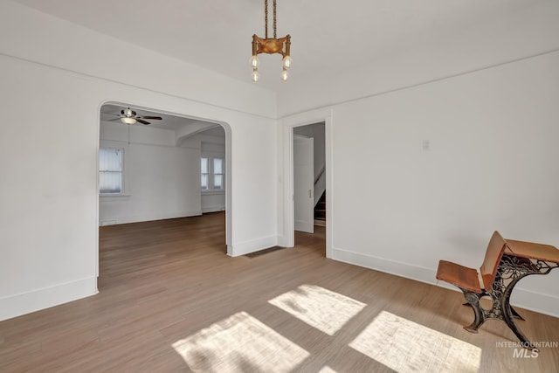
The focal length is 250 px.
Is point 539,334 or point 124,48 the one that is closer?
point 539,334

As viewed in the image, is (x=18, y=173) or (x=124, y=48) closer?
(x=18, y=173)

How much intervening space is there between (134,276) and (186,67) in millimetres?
3112

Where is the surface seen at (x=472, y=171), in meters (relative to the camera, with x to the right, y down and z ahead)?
(2.22, -0.17, 2.87)

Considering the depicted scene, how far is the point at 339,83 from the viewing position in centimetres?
404

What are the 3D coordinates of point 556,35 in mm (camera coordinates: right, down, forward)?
(2692, -1467, 2410)

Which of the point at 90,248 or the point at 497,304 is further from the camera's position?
the point at 90,248

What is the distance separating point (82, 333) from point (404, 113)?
428cm

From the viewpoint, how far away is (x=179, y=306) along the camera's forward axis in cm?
265

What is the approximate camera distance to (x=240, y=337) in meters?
2.11

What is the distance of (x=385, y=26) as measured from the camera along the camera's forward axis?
2836 mm

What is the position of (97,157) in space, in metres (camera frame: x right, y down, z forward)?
(-2.17, -0.34, 2.96)

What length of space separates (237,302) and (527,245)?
282 cm

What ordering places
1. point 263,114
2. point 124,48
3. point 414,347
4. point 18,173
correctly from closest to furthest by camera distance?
1. point 414,347
2. point 18,173
3. point 124,48
4. point 263,114

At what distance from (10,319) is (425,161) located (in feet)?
15.8

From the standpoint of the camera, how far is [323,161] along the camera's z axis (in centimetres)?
741

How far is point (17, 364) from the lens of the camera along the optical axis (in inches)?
70.7

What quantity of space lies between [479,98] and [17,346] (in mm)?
4993

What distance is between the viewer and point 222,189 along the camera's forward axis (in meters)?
10.7

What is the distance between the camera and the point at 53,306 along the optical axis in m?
2.63

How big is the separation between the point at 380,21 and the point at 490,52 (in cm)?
126

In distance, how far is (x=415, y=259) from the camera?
3.30 m

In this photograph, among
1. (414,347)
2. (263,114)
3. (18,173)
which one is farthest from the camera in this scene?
(263,114)
